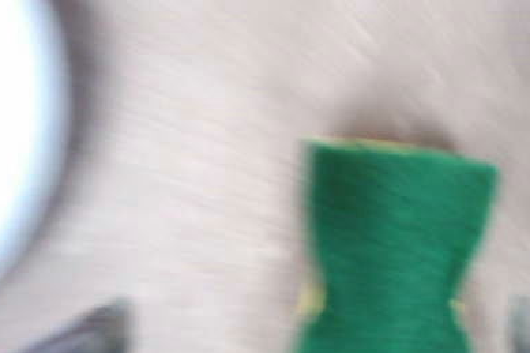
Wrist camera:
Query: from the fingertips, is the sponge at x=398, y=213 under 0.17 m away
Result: Yes
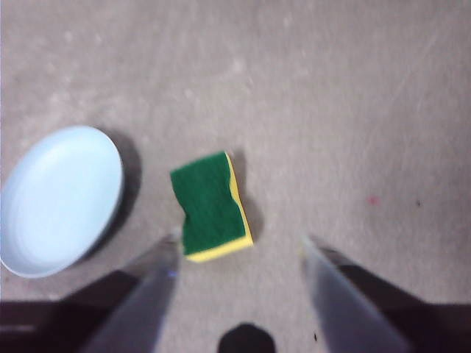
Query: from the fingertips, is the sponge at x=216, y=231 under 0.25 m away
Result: Yes
